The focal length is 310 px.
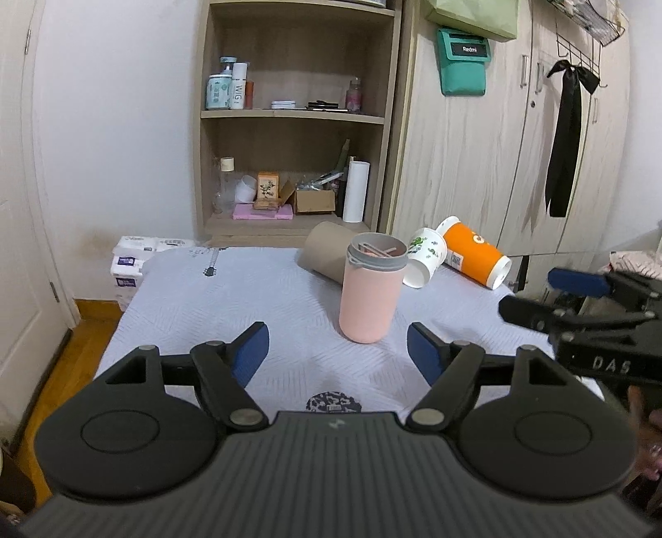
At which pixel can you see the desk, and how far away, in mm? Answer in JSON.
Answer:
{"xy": [248, 306], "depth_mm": 376}

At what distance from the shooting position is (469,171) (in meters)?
0.755

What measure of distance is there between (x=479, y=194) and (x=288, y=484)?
884mm

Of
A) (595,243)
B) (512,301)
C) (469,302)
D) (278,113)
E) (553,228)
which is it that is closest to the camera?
(512,301)

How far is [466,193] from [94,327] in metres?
1.681

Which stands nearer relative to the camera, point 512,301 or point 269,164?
point 512,301

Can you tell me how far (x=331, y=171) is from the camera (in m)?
1.031

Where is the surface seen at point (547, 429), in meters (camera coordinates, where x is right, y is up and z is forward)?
(0.046, -0.037, 0.047)

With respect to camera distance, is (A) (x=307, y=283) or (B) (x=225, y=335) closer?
(B) (x=225, y=335)

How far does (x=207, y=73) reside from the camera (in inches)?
24.88

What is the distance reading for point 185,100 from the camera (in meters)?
0.890

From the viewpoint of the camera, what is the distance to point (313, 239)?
430 millimetres

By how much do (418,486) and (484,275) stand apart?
479 millimetres

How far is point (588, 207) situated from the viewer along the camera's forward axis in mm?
925

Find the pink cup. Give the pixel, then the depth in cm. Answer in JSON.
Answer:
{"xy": [369, 295], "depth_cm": 29.8}

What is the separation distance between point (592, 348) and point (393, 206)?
69.8 cm

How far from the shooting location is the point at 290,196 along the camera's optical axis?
3.124 ft

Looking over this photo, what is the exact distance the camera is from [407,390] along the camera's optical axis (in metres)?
0.277

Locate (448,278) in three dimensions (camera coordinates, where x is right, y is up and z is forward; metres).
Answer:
(0.191, -0.039, 0.490)
